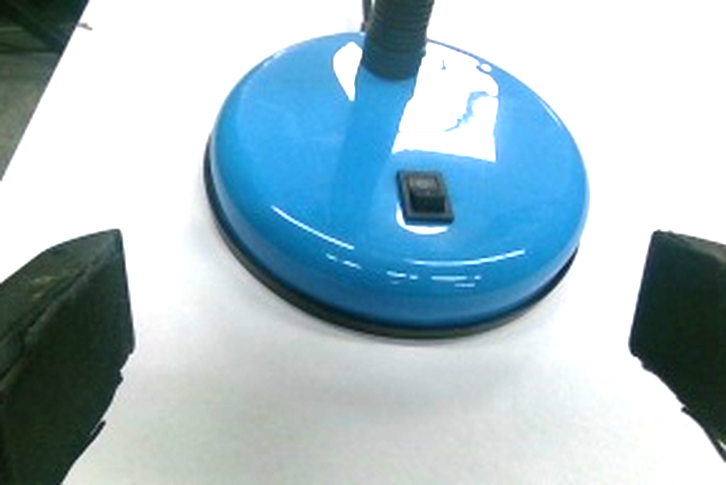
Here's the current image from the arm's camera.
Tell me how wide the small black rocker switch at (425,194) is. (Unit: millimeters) 15
